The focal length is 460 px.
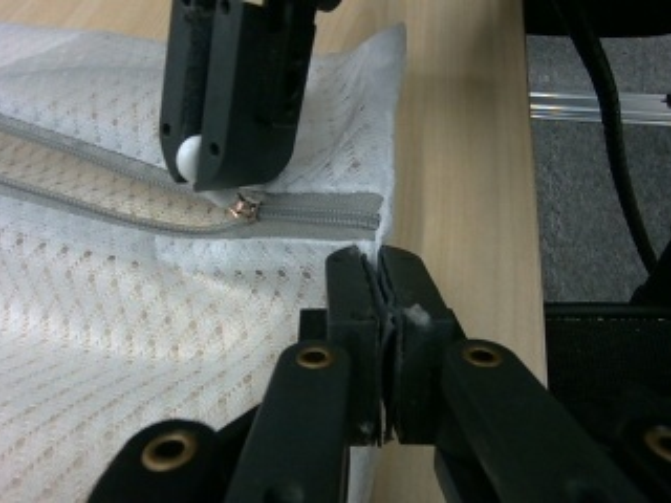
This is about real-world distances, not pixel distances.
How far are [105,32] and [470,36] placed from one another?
15.9 cm

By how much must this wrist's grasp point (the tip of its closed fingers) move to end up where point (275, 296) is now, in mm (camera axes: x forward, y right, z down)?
(-3, -24, 3)

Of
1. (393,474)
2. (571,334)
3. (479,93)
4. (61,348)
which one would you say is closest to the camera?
(393,474)

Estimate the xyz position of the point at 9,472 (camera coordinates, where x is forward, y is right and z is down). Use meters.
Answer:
(0.107, -0.077, 0.052)

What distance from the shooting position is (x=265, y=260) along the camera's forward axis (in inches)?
4.52

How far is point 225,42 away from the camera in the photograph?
0.346 ft

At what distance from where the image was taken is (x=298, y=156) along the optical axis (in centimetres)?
15.1

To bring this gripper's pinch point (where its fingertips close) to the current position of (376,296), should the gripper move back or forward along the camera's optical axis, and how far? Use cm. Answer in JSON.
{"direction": "back", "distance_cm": 2.7}

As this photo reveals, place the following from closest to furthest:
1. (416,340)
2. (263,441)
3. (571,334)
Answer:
1. (263,441)
2. (416,340)
3. (571,334)

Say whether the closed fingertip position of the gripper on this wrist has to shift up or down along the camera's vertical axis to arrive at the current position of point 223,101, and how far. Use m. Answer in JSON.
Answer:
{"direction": "up", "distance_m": 0.043}

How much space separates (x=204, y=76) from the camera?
0.370 feet

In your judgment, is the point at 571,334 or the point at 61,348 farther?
the point at 571,334

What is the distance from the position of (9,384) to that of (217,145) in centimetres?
8.5

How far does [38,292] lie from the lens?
0.13 meters

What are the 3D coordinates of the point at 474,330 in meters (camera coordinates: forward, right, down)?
(0.121, 0.037, 0.021)

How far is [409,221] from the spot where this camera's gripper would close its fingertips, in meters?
0.04

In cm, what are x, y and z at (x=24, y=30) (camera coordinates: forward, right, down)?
(20.7, -14.3, -10.2)

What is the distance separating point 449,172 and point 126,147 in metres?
0.11

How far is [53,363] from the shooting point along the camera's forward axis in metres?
0.12

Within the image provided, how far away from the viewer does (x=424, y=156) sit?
6.06 inches

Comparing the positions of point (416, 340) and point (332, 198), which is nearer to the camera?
point (416, 340)

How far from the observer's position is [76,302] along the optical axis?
0.428 ft

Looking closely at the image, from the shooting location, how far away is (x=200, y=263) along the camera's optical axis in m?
0.13

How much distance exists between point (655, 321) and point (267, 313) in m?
0.23

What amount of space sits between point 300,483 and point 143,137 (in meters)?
0.14

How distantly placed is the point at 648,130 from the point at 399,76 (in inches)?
41.15

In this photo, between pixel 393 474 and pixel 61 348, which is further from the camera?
pixel 61 348
